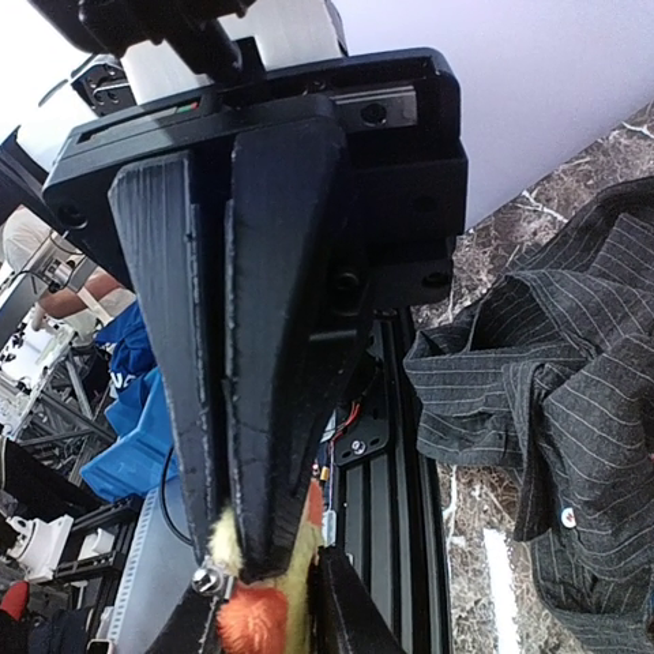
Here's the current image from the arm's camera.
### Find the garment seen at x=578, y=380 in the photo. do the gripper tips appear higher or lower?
Lower

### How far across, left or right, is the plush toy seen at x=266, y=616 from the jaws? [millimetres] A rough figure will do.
2mm left

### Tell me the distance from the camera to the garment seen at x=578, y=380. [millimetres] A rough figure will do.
197mm

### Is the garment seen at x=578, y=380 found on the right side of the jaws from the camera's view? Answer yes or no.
Yes

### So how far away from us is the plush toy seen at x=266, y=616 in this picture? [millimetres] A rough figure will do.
63mm

